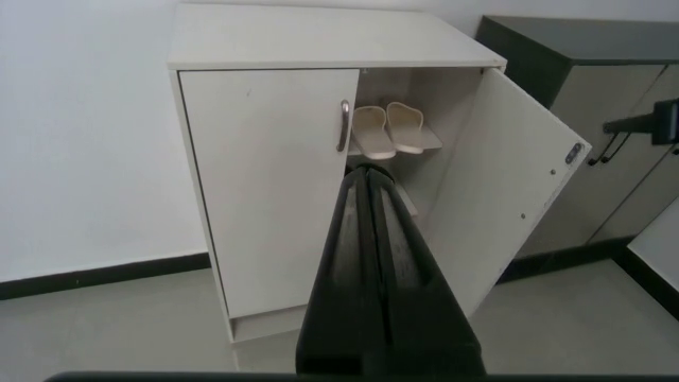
**The point at 434,46 — depth?
A. 571 mm
B. 905 mm**
A

**The point at 500,350 is it farther from camera than the point at 604,264?
A. No
B. Yes**
A

**Along the camera's viewing axis, how much farther is the point at 140,304 than the point at 454,277?
A. 122 mm
B. 389 mm
C. 68 mm
D. 218 mm**
D

**Find out if the point at 363,97 is farther than 340 mm from the camera
A. No
B. Yes**
B

**Give the depth of the point at 74,223 relative to the camera.
A. 1281 mm
B. 597 mm
C. 407 mm
D. 874 mm**
D

**I want to know how far the point at 500,350 is from the point at 454,277.
A. 915 mm
B. 464 mm
C. 120 mm
D. 236 mm**
B

